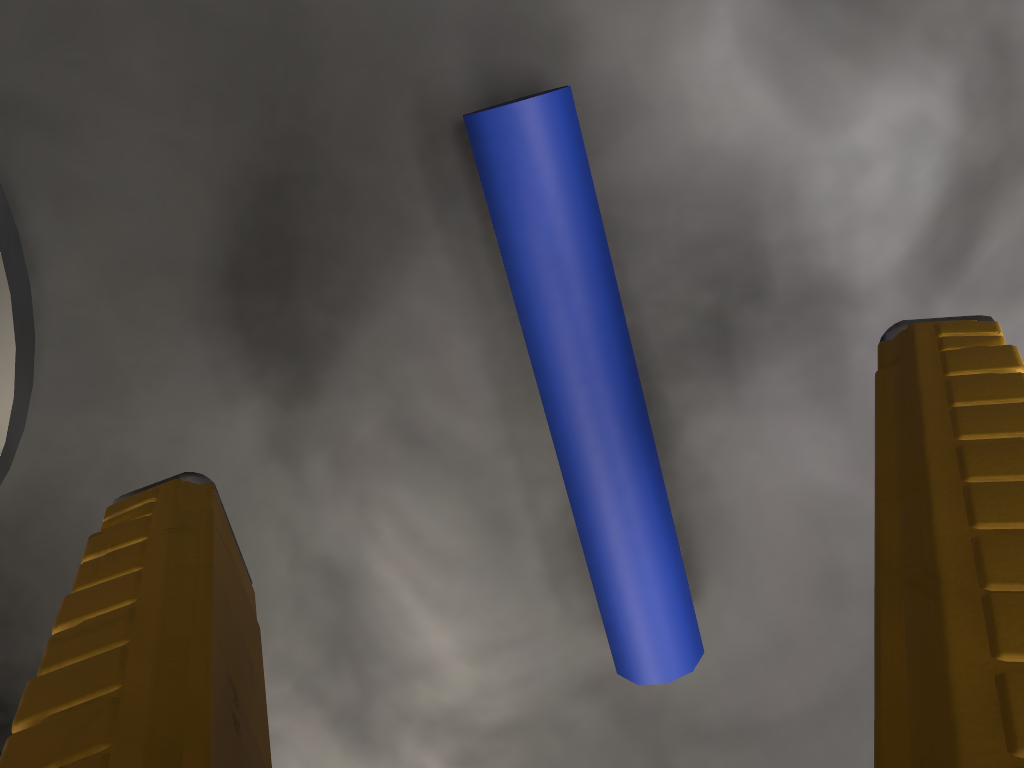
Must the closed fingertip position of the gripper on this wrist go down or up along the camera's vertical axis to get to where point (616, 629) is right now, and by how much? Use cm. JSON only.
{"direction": "down", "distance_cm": 4.0}

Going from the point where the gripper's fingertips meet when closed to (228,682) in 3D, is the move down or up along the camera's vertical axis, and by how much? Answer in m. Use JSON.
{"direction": "down", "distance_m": 0.023}

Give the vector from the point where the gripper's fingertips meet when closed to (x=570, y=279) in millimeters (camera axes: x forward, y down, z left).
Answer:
(4, -36, -5)

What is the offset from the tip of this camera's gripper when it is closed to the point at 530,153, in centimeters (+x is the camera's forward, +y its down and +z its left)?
(-0.4, -5.8, 0.3)

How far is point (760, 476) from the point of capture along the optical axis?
20.8 cm

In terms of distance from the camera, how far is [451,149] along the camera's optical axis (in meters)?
0.185

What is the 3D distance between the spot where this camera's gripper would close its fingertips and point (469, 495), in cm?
4.8

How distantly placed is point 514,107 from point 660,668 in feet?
0.410

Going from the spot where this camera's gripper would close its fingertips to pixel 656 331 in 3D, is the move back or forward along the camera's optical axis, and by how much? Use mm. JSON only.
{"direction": "forward", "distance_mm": 29}

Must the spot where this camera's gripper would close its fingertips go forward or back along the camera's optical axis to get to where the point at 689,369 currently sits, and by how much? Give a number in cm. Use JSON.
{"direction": "forward", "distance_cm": 3.2}

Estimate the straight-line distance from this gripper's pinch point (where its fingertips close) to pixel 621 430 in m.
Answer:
0.023

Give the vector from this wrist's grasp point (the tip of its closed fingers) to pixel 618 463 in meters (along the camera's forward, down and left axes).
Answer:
(0.017, 0.001, -0.015)

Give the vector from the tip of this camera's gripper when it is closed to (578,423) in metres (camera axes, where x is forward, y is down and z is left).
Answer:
(0.014, -0.007, -0.007)

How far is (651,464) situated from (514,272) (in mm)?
51

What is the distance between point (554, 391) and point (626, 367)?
0.051ft

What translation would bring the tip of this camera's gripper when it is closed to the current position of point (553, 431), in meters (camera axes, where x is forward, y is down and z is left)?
(0.020, -0.005, -0.002)

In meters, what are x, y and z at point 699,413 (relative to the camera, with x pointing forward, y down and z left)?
(0.203, 0.007, -0.043)

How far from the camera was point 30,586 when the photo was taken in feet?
0.734

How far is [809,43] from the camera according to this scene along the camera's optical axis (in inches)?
6.93

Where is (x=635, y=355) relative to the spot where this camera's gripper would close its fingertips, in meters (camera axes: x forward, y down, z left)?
(0.031, -0.022, -0.021)
